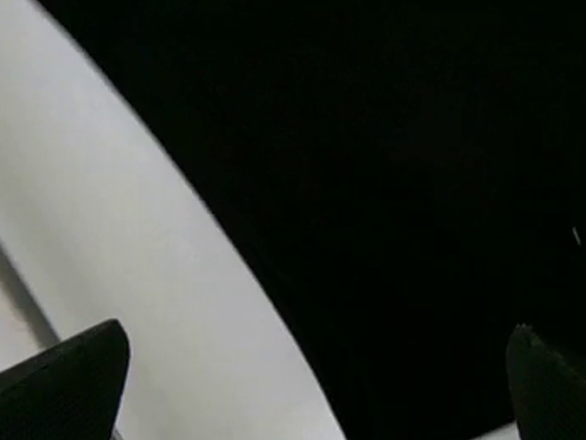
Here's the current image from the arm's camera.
L/R offset to the clothing @ [421, 69] from the tips? Right: 3.5 centimetres
After going 20 centimetres forward, am I still short of the clothing @ [421, 69]? (yes/no) No
